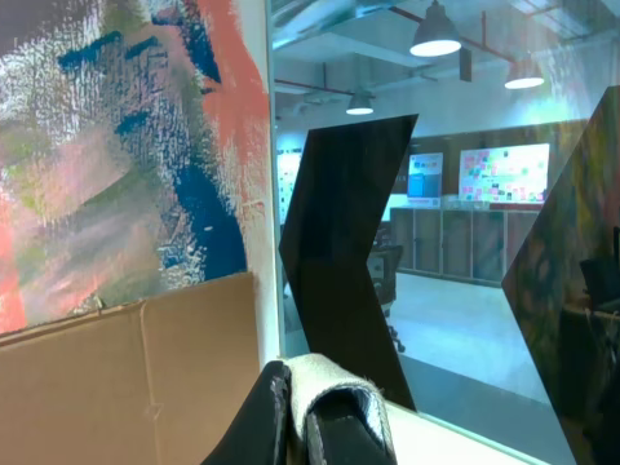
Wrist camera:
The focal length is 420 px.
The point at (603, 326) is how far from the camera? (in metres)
0.441 m
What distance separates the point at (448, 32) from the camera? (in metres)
0.521 m
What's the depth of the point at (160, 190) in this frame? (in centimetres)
64.3 cm
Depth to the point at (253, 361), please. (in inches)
31.1 in
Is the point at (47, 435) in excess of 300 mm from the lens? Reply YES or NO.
YES
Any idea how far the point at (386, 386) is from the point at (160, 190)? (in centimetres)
46.7 cm
